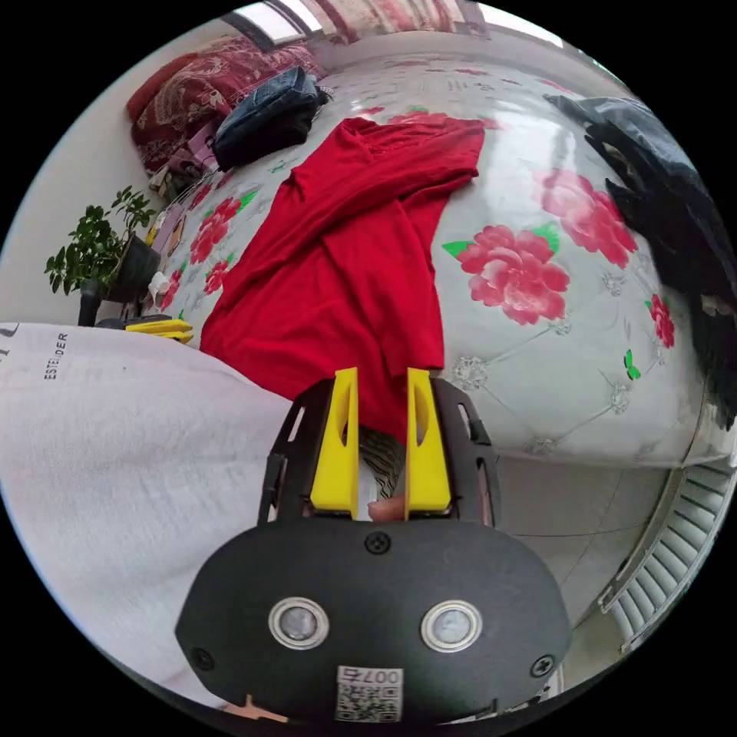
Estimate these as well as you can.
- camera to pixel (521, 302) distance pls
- 0.194 meters
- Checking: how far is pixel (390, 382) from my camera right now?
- 0.221 meters
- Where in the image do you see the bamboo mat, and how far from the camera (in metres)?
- not visible
